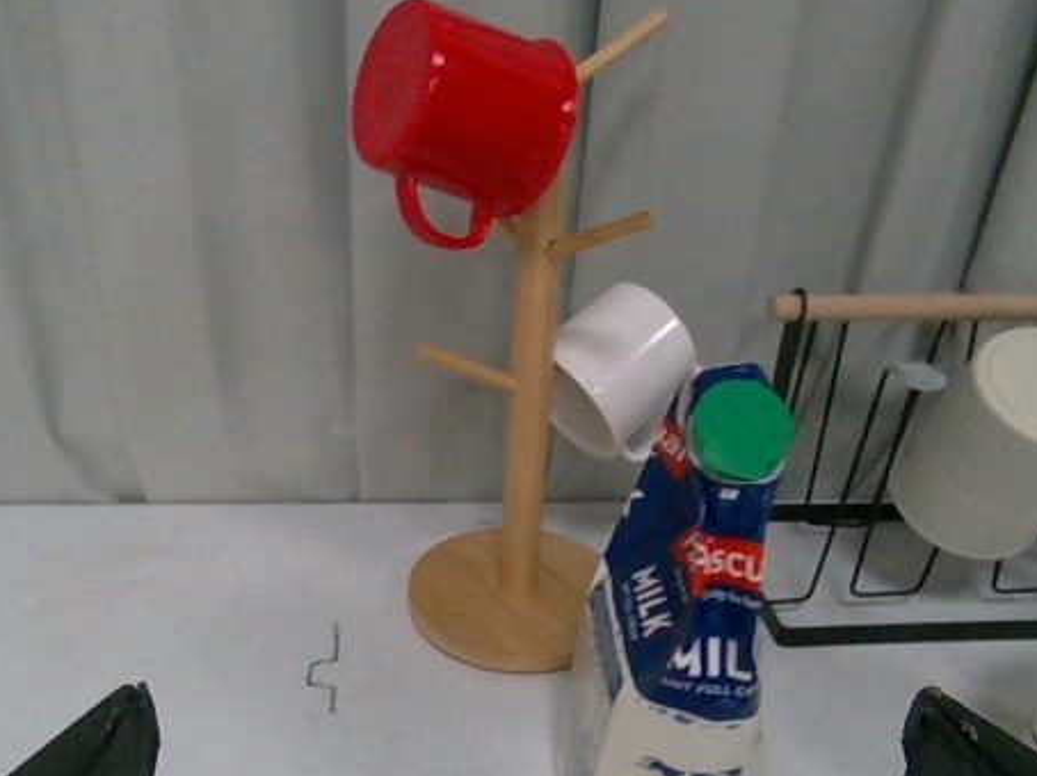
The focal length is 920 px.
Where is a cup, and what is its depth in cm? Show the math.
Location: (462, 101)
Edges: (420, 238), (491, 25)
Span in pixels = sqrt((491 - 420)^2 + (238 - 25)^2) = 225 px
Physical span: about 8.2 cm
Depth = focal length * physical span / span in pixels = 920 * 8.2 / 225 = 33.5 cm
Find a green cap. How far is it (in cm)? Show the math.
Location: (741, 430)
Edges: (690, 430), (793, 430)
Span in pixels = 793 - 690 = 103 px
Physical span: about 3.0 cm
Depth = focal length * physical span / span in pixels = 920 * 3.0 / 103 = 26.8 cm
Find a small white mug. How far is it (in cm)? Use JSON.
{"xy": [1006, 448], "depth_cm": 41.2}
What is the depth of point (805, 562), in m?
0.561
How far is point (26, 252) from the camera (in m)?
0.495
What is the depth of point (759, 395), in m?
0.276
